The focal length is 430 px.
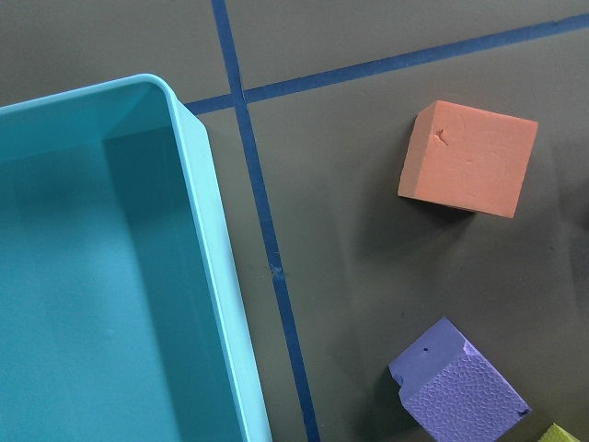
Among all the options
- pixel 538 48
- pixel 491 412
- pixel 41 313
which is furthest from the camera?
pixel 41 313

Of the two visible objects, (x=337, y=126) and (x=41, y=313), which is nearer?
(x=337, y=126)

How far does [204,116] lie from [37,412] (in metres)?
0.279

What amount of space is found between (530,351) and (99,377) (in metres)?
0.341

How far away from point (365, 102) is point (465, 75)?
0.241 ft

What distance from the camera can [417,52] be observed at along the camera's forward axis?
309mm

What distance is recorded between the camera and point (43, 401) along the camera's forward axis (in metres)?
0.350

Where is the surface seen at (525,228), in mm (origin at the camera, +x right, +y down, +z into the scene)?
(172, 4, 320)

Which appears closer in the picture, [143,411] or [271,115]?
[271,115]

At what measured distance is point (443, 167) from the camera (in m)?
0.261

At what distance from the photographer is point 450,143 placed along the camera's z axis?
260 mm

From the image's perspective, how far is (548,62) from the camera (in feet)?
1.005

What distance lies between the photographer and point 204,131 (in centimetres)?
31.3

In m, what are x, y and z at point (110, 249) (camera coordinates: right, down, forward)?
(-0.143, 0.020, 0.333)

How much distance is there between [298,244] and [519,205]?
167 millimetres

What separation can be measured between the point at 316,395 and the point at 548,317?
190 mm

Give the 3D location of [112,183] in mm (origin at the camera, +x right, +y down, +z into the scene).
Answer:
(-139, -30, 327)

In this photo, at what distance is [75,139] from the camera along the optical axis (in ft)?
1.016

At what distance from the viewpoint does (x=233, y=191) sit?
326 millimetres

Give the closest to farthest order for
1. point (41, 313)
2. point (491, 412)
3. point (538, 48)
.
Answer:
point (491, 412), point (538, 48), point (41, 313)

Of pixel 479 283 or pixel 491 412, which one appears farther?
pixel 479 283

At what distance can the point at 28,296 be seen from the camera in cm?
34.0

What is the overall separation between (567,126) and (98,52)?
1.146ft
